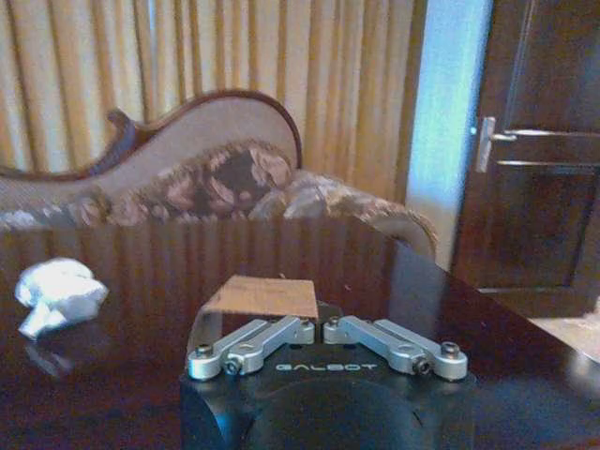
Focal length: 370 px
- How distant is the surface at (x=77, y=346) from the surface at (x=406, y=157)?
Options: 0.60 metres | 2.50 metres | 1.23 metres
- 2.50 metres
- So which is further, the surface at (x=139, y=255) or the surface at (x=528, y=181)?
Options: the surface at (x=139, y=255) | the surface at (x=528, y=181)
- the surface at (x=528, y=181)
- Looking at this photo, would you say the surface at (x=77, y=346) is nearer to the camera than the surface at (x=62, y=237)?
Options: No | Yes
- Yes
- How far back from the lens is the surface at (x=516, y=280)?
Options: 1.82 metres | 0.84 metres | 3.92 metres | 0.39 metres
- 1.82 metres
